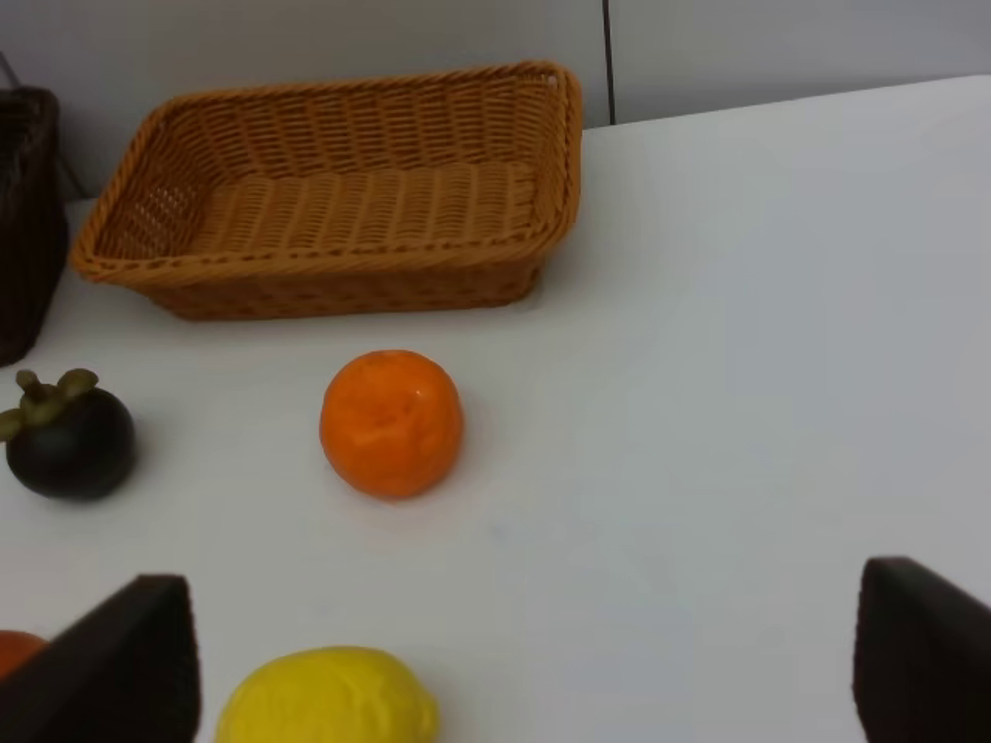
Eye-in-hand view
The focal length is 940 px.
Estimate the orange near (390, 418)'s real width, not how big it looks in the image. (Unit: centimetres) Number only.
Answer:
6.8
need distance the light orange-tan basket near (418, 192) to the yellow lemon near (329, 695)
(Unit: centimetres) Number only.
Answer:
38.6
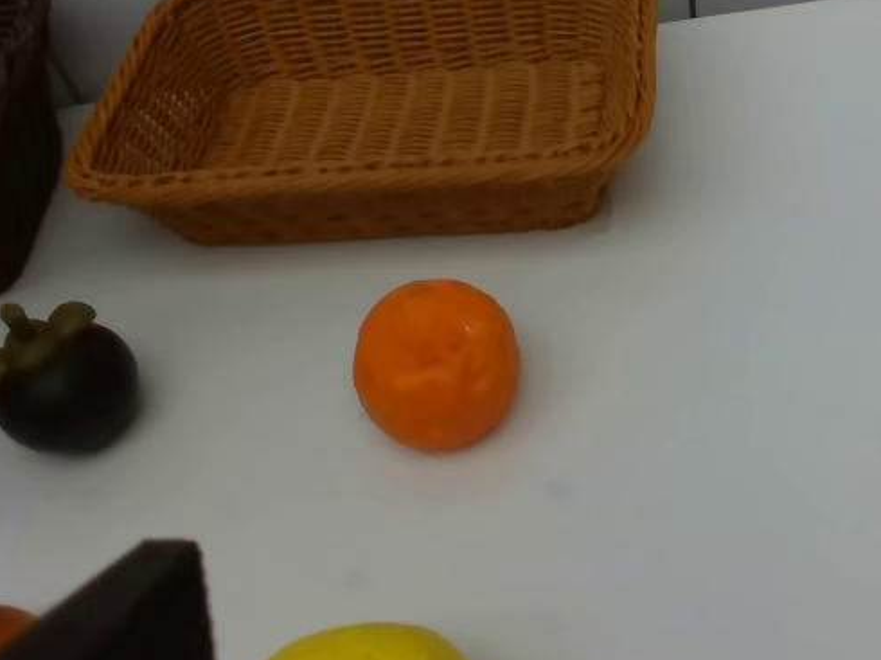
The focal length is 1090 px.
need distance the orange near (436, 358) to the light orange-tan basket near (436, 98)
(Unit: centimetres) Number only.
Answer:
25.1
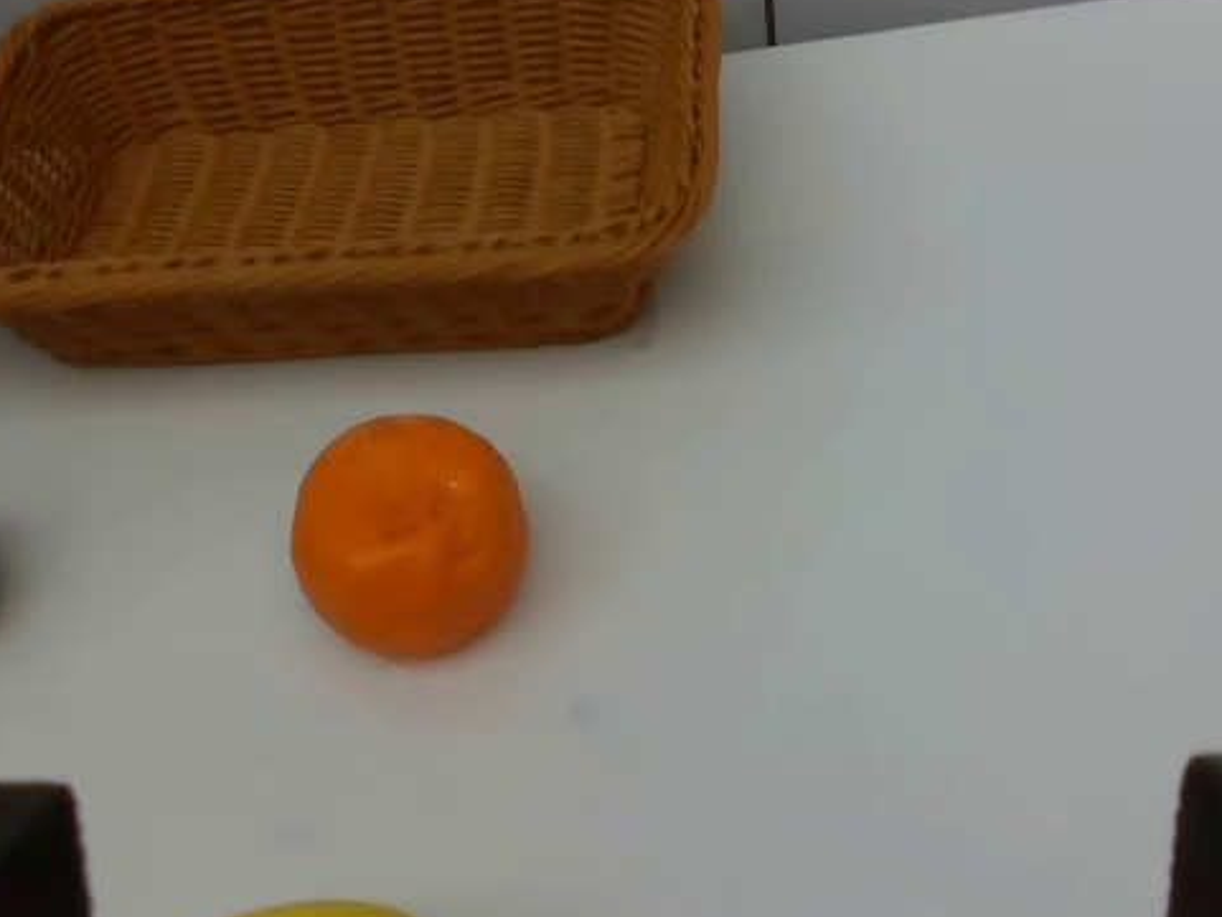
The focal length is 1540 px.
need distance the light orange-tan basket near (407, 158) to the orange near (407, 527)
(Unit: centimetres) Number only.
Answer:
25.1
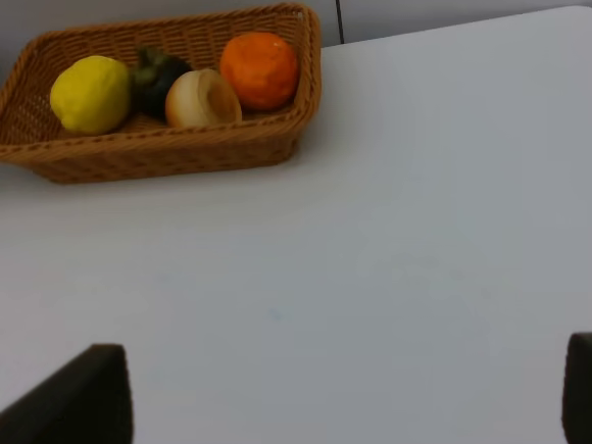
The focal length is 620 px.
need distance the light orange-tan basket near (146, 149) to the lemon near (89, 95)
(Unit: centimetres) Number only.
Answer:
10.3
